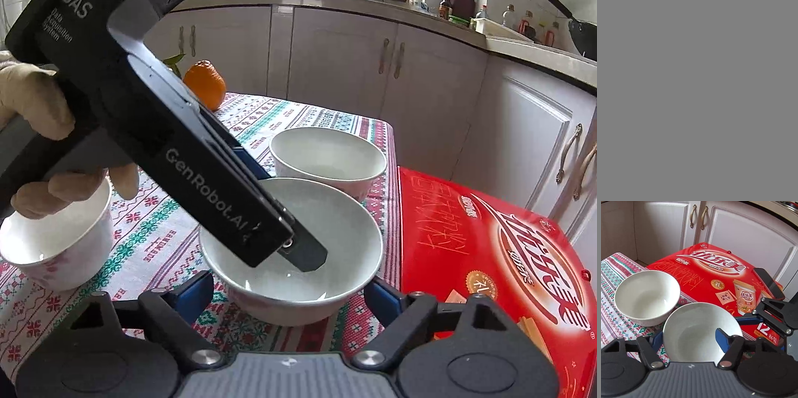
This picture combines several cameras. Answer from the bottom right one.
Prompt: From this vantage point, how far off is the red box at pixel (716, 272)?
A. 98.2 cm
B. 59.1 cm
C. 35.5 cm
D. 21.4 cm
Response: C

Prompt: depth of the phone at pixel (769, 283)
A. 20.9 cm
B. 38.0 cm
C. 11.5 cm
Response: B

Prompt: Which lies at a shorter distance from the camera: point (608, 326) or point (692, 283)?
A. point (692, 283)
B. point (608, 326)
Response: B

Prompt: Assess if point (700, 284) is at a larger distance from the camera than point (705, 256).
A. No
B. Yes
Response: A

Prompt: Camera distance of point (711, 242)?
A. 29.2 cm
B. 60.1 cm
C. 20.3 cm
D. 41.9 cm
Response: B

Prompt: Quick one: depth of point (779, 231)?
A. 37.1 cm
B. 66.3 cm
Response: A

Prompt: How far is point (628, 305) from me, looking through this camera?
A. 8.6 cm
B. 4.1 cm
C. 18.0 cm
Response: C

